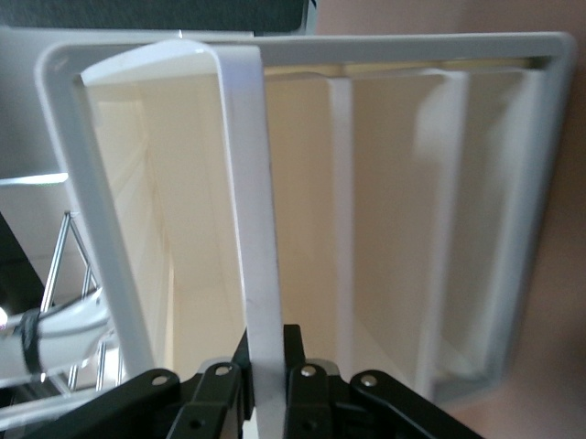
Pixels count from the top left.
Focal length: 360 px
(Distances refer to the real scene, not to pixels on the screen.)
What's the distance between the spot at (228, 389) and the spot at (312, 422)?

It comes to 3.3 centimeters.

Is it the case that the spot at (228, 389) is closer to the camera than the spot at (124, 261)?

yes

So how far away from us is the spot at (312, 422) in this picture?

Approximately 8.8 centimeters.

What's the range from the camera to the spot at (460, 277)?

I'd say 29.7 centimeters.

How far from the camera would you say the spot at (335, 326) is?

24.5 centimeters, roughly.

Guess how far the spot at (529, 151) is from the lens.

Around 23.8 centimeters.

